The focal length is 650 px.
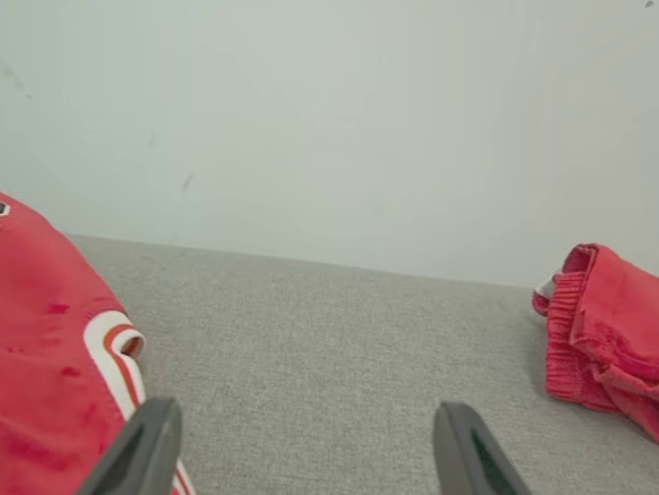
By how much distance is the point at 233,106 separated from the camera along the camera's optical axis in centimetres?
61.2

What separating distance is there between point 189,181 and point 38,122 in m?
0.143

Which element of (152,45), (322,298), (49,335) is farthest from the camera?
(152,45)

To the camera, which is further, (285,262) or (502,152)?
(502,152)

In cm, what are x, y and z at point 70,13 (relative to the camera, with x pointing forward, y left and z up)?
(58.7, 22.1, 19.5)

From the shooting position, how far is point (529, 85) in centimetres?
60.9

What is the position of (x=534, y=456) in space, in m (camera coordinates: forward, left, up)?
(0.267, -0.088, -0.089)

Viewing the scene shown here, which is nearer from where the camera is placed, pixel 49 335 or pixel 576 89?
pixel 49 335

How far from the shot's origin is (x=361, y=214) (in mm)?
644

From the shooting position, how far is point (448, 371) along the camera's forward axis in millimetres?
323

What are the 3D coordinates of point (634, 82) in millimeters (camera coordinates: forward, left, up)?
(608, -268, 142)

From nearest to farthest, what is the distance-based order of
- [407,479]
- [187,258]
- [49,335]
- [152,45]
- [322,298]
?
[49,335] → [407,479] → [322,298] → [187,258] → [152,45]

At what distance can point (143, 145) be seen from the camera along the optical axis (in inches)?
24.47

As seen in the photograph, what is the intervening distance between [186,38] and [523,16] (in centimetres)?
28.8

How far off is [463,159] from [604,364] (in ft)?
1.199

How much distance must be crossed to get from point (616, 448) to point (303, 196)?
1.350 feet

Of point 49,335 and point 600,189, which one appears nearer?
point 49,335

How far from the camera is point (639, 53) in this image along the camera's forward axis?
23.65 inches

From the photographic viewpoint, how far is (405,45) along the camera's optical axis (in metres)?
0.599

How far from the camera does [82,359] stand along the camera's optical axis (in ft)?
0.661

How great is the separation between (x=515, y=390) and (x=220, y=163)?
39.7 cm

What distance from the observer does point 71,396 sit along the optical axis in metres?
0.183

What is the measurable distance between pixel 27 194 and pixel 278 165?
0.245 meters
